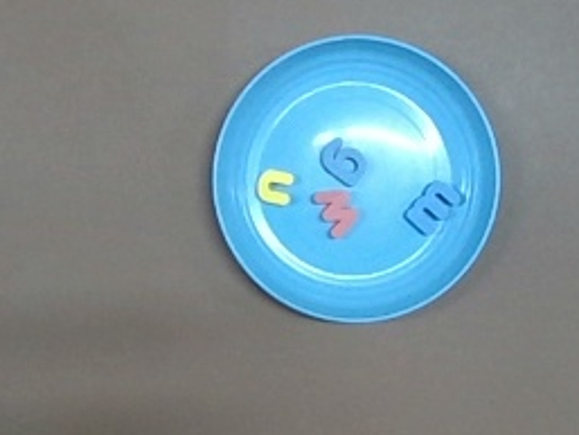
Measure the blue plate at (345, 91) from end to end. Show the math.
True span ~ 19.9 cm
Edges: (212, 180), (501, 180)
Apparent span = 501 - 212 = 289 px
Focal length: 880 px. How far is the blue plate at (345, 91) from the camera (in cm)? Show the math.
Depth = focal length * true span / apparent span = 880 * 19.9 / 289 = 60.6 cm
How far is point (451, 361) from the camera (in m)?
0.633
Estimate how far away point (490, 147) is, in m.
0.602
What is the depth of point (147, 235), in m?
0.627
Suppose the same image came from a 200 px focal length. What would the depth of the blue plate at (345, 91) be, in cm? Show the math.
Depth = focal length * true span / apparent span = 200 * 19.9 / 289 = 13.8 cm
